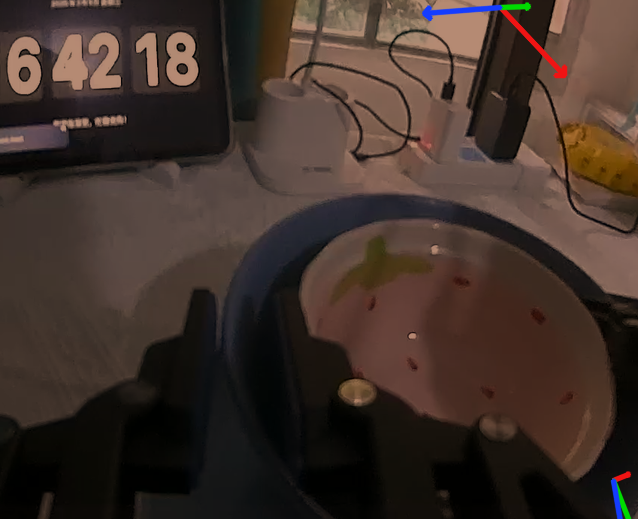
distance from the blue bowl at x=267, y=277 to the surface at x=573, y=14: 98.1 inches.
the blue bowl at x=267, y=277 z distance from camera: 6.0 inches.
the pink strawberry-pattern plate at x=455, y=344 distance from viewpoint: 7.5 inches.
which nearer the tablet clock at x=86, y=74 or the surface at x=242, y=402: The surface at x=242, y=402.
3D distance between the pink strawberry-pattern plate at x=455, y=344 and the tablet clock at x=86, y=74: 12.9 inches.
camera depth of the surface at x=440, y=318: 7.6 inches.
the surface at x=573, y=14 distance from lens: 73.2 inches.
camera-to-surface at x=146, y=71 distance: 13.3 inches.
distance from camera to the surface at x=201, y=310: 4.3 inches.
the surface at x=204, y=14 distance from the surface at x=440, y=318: 12.8 inches.
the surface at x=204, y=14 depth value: 13.9 inches.
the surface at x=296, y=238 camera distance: 6.6 inches.
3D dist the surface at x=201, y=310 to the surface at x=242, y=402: 1.0 inches.
